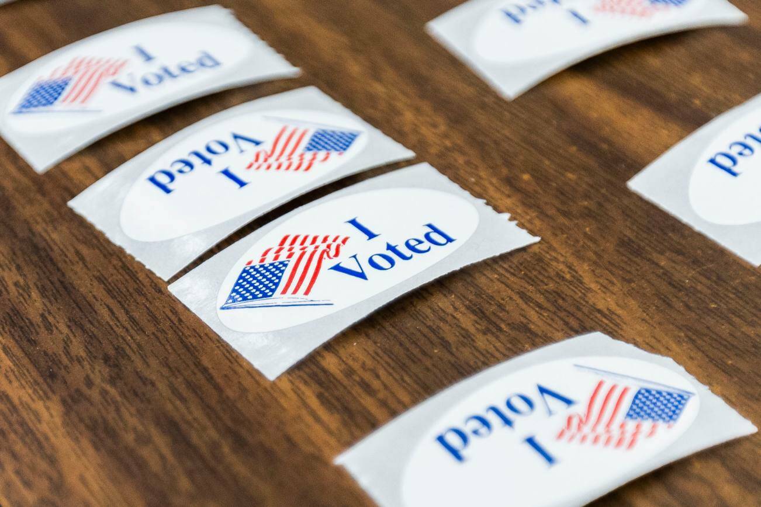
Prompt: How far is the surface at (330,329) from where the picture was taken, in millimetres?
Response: About 217 mm.

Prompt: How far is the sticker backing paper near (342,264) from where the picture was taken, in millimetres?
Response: About 225 mm.

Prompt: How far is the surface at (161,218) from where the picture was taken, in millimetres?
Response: About 237 mm.

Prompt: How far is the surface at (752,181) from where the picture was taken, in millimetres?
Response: About 240 mm.

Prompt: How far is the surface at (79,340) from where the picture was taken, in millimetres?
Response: About 220 mm.

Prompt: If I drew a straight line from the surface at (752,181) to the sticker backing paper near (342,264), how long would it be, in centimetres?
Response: It's about 7 cm.

